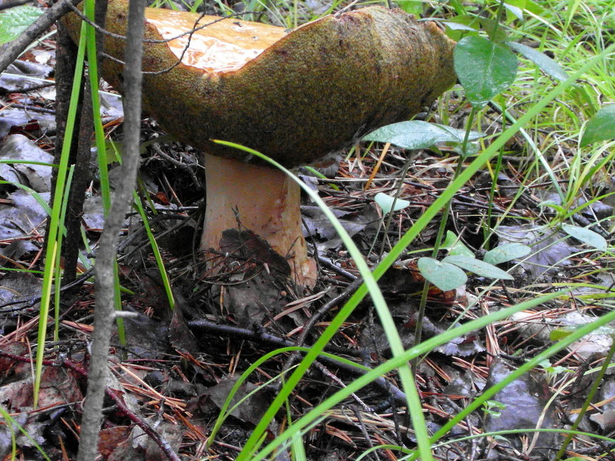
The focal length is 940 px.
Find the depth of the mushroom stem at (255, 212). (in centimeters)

Approx. 52.3 cm

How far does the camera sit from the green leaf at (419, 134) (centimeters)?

Approx. 42.7 cm

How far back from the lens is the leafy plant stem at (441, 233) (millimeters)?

Approx. 452 mm

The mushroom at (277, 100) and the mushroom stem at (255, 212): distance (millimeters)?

Approx. 107 mm

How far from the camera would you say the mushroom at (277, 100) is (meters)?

Approx. 0.432 m

